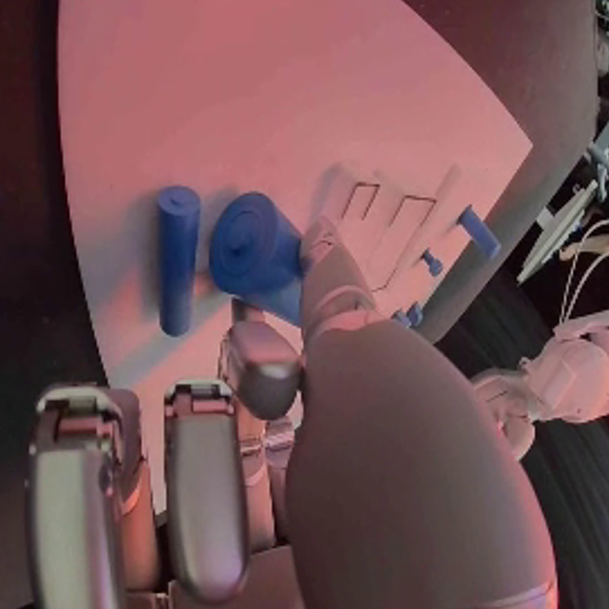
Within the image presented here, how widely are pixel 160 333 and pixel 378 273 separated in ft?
0.450

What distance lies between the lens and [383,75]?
0.116 meters

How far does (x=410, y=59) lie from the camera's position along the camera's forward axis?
0.117m

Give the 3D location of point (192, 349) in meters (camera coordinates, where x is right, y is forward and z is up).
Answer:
(-0.060, 0.154, -0.018)

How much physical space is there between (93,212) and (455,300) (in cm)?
58.4

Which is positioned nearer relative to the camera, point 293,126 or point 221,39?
point 221,39

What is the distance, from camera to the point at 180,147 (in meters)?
0.089

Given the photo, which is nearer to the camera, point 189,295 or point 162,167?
point 162,167

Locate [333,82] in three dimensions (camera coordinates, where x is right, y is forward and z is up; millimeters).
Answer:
(10, 107, 70)

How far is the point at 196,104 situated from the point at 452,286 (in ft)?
1.546

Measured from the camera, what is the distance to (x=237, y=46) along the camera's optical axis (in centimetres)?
8.0

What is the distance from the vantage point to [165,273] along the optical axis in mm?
99

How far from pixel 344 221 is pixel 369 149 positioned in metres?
0.032

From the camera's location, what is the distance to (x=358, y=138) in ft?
0.435

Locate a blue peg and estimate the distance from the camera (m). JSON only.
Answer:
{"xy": [176, 261], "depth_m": 0.097}

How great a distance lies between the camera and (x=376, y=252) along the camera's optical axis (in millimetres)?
179

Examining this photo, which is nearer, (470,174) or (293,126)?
(293,126)

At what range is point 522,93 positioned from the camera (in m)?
0.190
